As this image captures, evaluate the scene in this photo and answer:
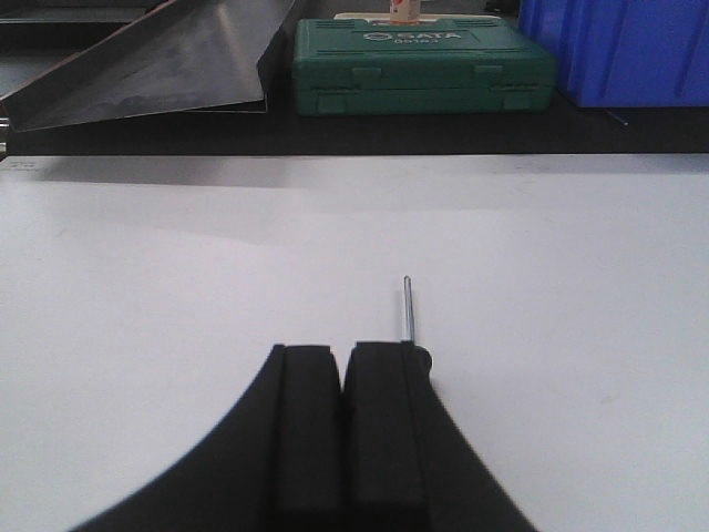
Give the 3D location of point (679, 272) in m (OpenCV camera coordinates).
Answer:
(0.296, 0.027, 0.489)

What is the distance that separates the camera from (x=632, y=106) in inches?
29.36

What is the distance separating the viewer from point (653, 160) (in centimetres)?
70.1

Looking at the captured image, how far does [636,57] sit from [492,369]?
532 mm

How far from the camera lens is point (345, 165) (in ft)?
2.27

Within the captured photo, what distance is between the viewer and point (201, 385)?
37.6 centimetres

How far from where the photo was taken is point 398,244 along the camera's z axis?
0.53 meters

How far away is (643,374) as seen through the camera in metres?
0.38

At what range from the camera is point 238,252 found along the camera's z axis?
20.38 inches

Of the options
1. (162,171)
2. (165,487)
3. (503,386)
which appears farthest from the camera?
(162,171)

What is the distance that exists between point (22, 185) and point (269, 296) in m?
0.38

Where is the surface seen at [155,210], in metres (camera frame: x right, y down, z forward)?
(-0.204, -0.034, 0.592)

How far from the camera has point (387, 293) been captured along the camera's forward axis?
0.46 metres

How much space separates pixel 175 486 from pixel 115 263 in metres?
0.47

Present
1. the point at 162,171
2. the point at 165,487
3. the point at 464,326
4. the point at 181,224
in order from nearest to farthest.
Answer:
1. the point at 165,487
2. the point at 464,326
3. the point at 181,224
4. the point at 162,171

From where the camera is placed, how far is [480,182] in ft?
2.13

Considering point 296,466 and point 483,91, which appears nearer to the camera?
point 296,466

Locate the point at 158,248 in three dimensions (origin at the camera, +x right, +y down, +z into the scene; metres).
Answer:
(-0.178, 0.007, 0.525)

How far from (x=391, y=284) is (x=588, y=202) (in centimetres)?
27.3

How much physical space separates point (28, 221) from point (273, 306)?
307 mm

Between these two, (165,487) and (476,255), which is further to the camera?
(476,255)

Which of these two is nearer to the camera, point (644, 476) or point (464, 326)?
point (644, 476)

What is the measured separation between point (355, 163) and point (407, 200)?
11.9 cm
